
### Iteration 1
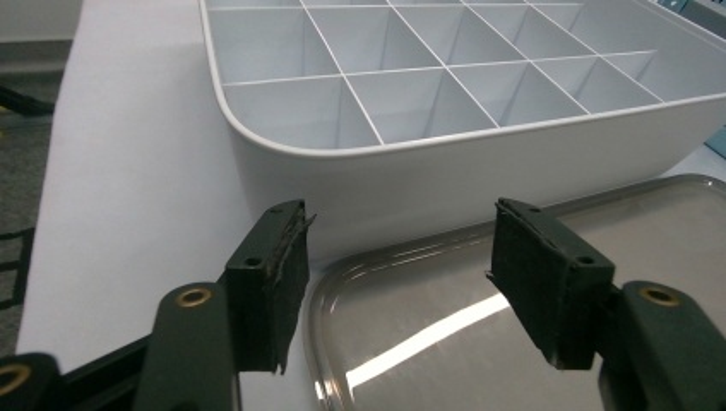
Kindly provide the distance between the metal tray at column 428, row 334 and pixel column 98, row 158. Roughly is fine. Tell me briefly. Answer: It comes to 0.20 metres.
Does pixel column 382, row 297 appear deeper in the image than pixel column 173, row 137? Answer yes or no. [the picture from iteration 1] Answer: No

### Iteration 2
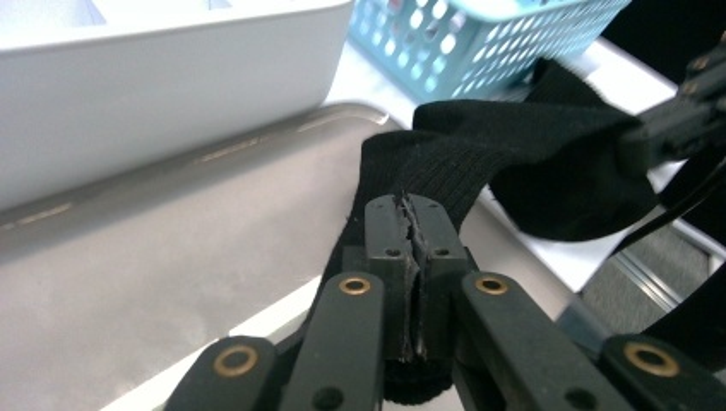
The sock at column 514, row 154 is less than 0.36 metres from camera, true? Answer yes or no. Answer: Yes
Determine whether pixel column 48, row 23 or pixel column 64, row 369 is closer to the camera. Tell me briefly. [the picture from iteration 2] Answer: Pixel column 64, row 369.

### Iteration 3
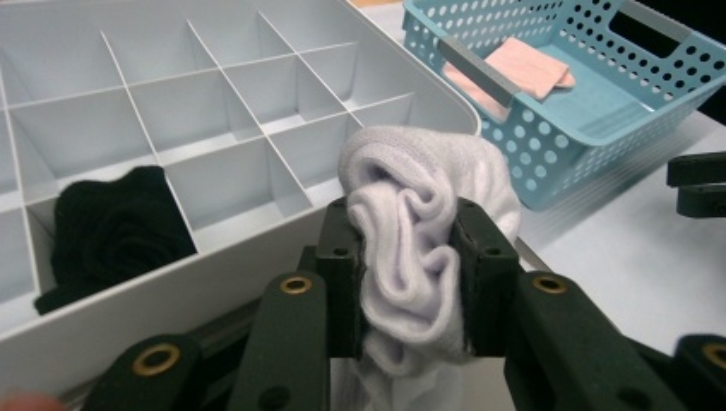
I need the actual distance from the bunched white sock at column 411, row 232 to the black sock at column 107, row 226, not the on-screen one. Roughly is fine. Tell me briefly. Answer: About 0.15 metres, straight-line.
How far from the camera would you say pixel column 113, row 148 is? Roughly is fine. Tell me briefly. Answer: That's 0.26 metres.
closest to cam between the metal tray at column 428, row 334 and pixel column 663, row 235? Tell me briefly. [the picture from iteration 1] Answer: Pretty sure it's the metal tray at column 428, row 334.

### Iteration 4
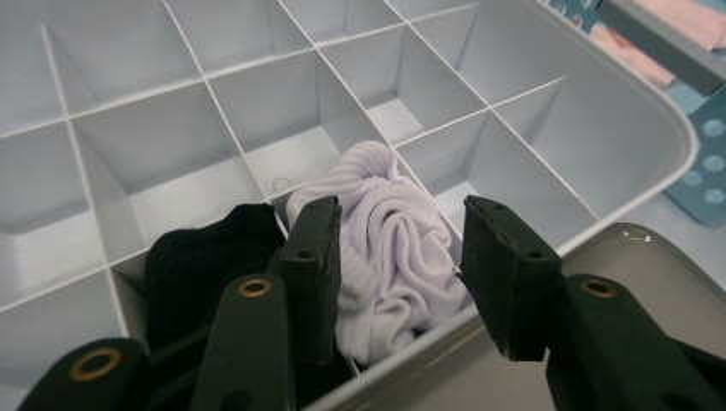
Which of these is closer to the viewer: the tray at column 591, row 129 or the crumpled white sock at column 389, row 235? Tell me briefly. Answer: The closer one is the crumpled white sock.
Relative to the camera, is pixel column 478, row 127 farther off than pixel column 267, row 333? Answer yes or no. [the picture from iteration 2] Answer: Yes
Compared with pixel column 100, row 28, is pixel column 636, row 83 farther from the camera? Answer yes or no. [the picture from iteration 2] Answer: Yes
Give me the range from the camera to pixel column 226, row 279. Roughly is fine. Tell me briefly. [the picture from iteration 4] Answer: Looks like 0.13 metres.
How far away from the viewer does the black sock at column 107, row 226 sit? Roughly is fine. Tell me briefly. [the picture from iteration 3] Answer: 0.16 metres, roughly.
